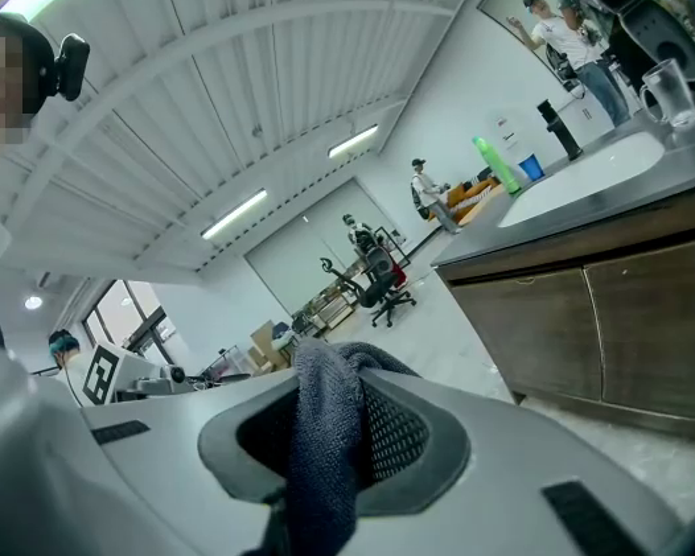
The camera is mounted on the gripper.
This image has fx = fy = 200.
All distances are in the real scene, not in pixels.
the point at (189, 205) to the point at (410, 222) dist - 4.72 metres.
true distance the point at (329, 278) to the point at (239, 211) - 2.54 metres.
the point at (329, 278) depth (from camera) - 4.71 metres.
